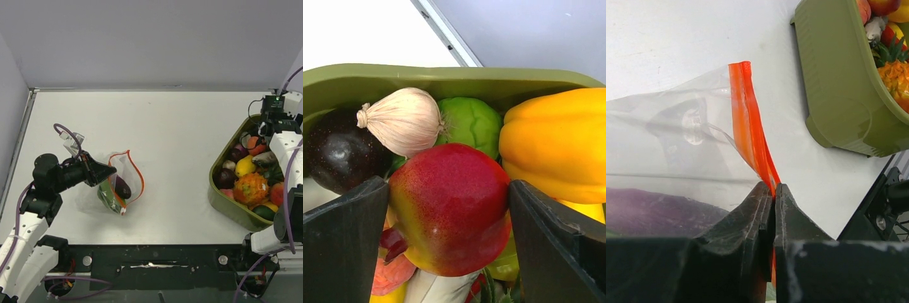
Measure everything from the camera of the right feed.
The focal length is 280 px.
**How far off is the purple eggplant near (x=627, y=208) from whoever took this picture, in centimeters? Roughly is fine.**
That's 30 cm.

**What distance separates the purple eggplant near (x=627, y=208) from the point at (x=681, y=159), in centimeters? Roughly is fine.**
They're about 8 cm apart.

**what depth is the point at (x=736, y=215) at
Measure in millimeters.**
Close to 98 mm.

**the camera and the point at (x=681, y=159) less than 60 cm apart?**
yes

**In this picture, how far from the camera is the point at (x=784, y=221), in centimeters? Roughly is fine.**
It's roughly 9 cm from the lens.

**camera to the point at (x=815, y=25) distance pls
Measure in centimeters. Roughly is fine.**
Around 51 cm.

